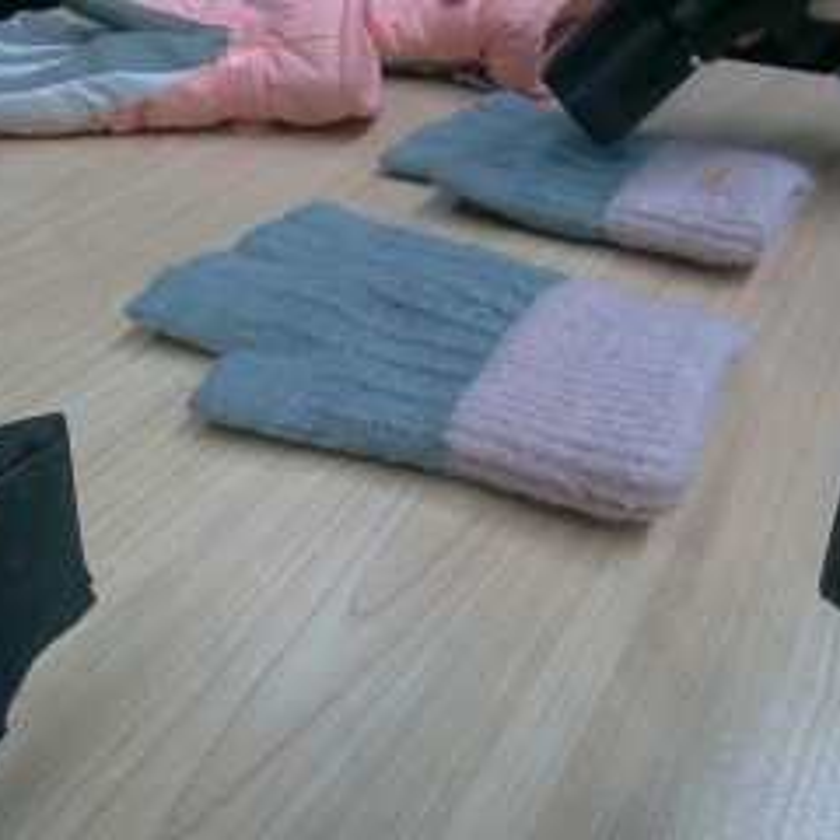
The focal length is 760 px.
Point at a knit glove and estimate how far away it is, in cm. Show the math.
Location: (421, 355)
Endpoints: (152, 283), (705, 422)
Size in the image = √((705 - 152)² + (422 - 283)²) = 570 px
Actual size ≈ 15.2 cm
Depth = focal length × actual size / size in the image = 760 × 15.2 / 570 = 20.3 cm
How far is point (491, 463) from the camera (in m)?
0.169
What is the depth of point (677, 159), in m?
0.282
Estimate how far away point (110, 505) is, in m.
0.173
